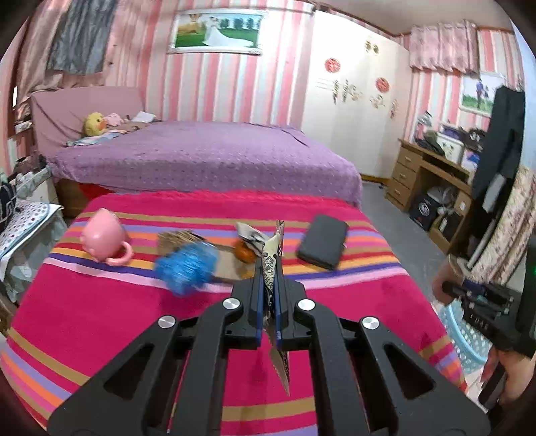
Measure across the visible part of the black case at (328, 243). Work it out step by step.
Physical size ≈ 8.2 cm
Edge pixels: (304, 234), (344, 249)
Size in the image = sqrt((344 - 304)^2 + (249 - 234)^2) = 43 px
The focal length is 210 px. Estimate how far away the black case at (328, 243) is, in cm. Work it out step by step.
Depth = focal length * physical size / size in the image = 210 * 8.2 / 43 = 40.0 cm
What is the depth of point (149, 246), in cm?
32.1
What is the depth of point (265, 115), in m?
2.693
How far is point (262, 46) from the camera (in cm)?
215.6
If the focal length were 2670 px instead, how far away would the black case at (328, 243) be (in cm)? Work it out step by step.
Depth = focal length * physical size / size in the image = 2670 * 8.2 / 43 = 509.2 cm
